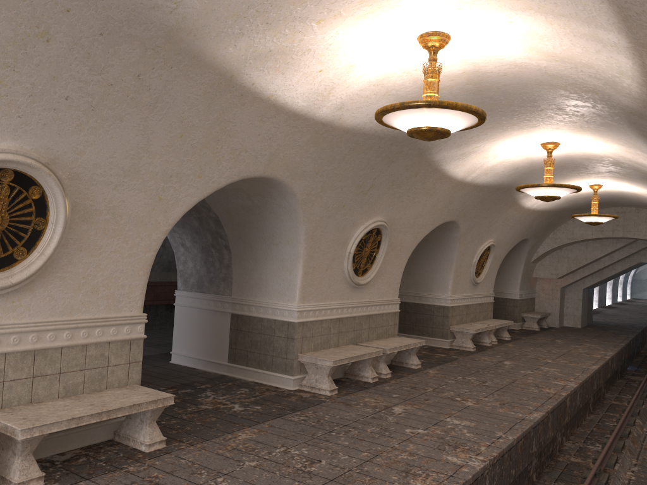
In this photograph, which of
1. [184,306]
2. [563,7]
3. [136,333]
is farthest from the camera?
[184,306]

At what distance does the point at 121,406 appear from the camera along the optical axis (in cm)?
497

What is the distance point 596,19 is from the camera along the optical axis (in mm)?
3772

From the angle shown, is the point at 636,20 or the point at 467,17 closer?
the point at 636,20

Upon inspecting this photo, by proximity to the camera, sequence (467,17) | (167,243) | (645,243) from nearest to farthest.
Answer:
(467,17) → (167,243) → (645,243)

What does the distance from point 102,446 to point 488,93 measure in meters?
5.70

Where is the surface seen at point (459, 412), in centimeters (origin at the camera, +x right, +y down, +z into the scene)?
(179, 224, 740)

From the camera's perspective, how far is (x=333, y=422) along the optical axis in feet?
21.7

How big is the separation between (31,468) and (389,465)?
3074 mm

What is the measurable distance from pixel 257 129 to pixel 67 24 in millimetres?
2337

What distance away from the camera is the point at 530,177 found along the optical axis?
11636mm

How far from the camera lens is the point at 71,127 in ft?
15.0

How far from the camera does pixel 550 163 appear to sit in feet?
29.9

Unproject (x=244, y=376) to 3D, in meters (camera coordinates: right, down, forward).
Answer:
(-1.22, 2.05, 8.60)

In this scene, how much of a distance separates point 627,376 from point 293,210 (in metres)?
13.1

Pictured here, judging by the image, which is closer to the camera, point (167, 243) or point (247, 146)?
point (247, 146)

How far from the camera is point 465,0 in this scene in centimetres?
432

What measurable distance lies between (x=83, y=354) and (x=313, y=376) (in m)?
3.60

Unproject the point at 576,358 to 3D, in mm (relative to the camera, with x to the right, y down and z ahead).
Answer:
(5713, 2618, 12650)

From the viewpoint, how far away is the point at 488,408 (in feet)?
25.2

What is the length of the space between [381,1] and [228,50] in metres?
1.34

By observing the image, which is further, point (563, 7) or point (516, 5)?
point (516, 5)

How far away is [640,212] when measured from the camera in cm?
1674
